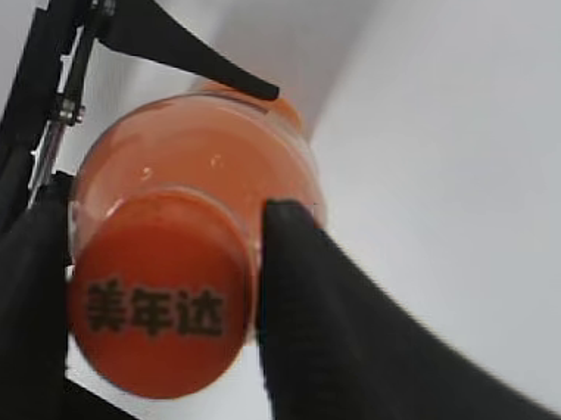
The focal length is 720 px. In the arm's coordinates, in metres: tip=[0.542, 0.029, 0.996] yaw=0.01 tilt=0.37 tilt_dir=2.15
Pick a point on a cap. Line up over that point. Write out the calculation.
Cap: pixel (165, 313)
Going straight down, the gripper lands at: (168, 258)
Offset right in the picture ≈ 0.001 m
Offset up in the picture ≈ -0.005 m
Picture right, in the arm's axes = (cos(yaw), sin(yaw)) = (cos(0.01), sin(0.01)) = (1.000, 0.010)
Picture up, in the arm's axes = (-sin(yaw), cos(yaw)) = (-0.010, 1.000)
Move = offset right · picture right + offset up · picture up = 0.001 · (1.000, 0.010) + (-0.005) · (-0.010, 1.000) = (0.001, -0.005) m
Goal = tip + move = (0.542, 0.029) + (0.001, -0.005) = (0.543, 0.024) m
Length of the move = √(0.001² + (-0.005)²) = 0.005 m
Lined up already (within 0.02 m)? 0.005 < 0.02, so yes
